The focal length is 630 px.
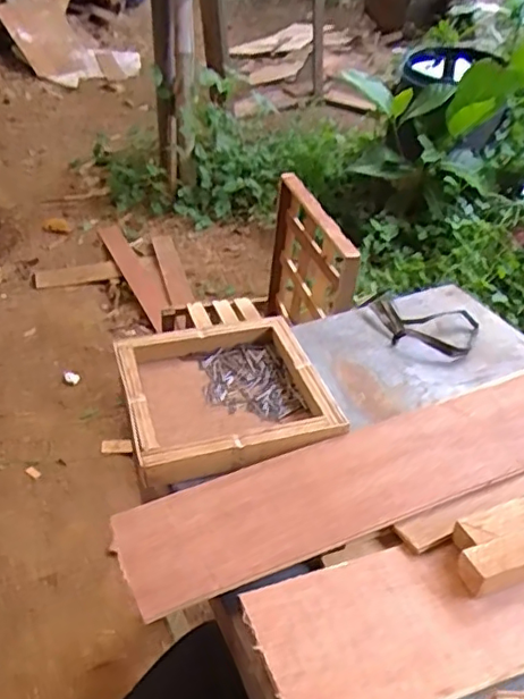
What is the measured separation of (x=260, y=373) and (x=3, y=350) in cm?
145.3

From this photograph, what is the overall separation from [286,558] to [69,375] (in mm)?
1418

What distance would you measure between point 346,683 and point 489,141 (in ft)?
7.311

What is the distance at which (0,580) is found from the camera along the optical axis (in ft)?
4.093

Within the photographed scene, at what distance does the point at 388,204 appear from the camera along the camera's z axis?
7.736ft

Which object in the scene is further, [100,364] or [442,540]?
[100,364]

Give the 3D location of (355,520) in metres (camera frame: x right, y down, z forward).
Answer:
(0.087, 0.161, 0.589)

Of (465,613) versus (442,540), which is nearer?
(465,613)

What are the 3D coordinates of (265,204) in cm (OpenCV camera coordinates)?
(1.1, -57.0, 259.0)

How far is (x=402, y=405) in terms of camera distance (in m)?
0.776

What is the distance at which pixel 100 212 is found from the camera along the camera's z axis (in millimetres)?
2766

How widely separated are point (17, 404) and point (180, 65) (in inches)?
60.66

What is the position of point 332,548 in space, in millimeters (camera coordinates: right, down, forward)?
(64, 182, 568)

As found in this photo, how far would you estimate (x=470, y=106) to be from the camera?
6.964 feet

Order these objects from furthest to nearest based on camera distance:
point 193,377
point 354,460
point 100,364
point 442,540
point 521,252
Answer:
point 521,252 > point 100,364 > point 193,377 > point 354,460 > point 442,540

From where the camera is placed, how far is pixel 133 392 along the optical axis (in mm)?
728

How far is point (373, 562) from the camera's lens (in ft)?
1.843

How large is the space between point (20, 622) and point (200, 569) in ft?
2.730

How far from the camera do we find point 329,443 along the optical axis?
0.675 meters

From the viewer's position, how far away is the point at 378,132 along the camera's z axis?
271.1 centimetres

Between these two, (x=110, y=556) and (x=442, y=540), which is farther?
(x=110, y=556)

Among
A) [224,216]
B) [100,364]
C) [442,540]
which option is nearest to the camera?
[442,540]

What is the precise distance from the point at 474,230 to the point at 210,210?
1.068m
